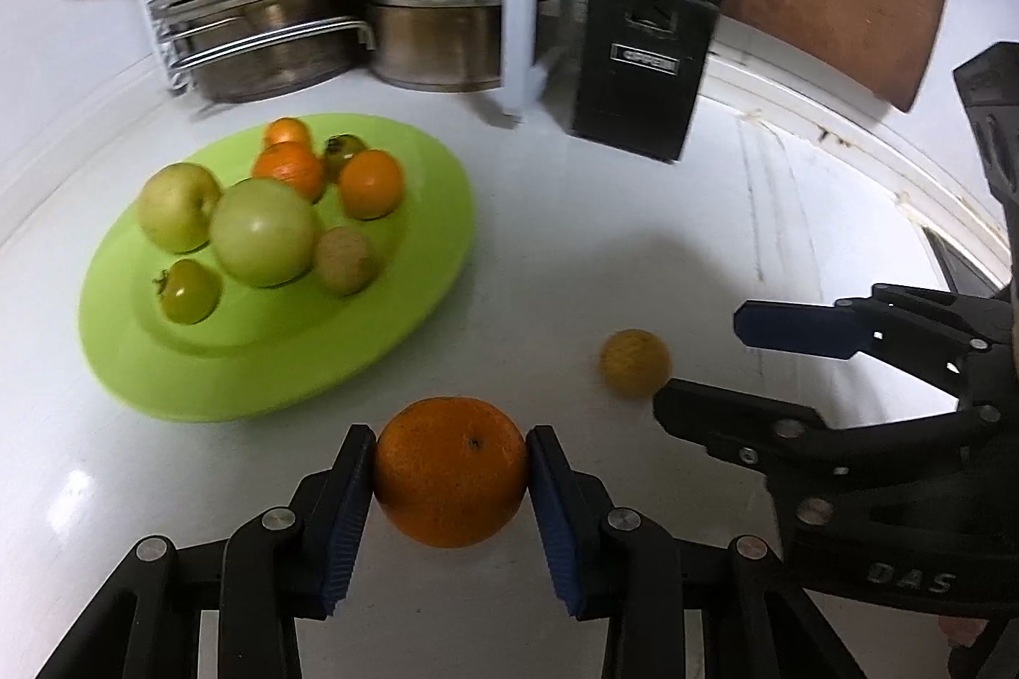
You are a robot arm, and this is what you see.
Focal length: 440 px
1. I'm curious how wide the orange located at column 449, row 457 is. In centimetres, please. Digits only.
3.8
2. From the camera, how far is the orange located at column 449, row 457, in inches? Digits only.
3.9
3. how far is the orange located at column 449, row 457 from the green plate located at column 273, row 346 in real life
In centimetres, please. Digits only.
10.0
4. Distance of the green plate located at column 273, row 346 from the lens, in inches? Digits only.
6.6
